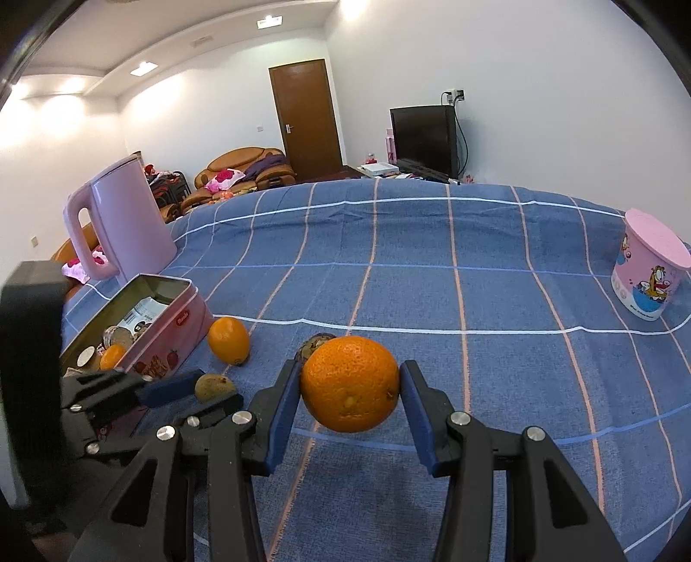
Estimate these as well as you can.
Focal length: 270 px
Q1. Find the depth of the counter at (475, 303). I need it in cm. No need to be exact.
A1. 21 cm.

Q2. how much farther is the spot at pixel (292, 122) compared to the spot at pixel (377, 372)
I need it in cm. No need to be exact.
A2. 328 cm.

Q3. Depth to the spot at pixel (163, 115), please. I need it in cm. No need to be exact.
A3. 262 cm.

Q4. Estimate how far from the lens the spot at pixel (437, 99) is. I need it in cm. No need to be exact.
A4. 131 cm.

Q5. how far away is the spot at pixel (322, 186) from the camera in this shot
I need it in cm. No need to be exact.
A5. 34 cm.

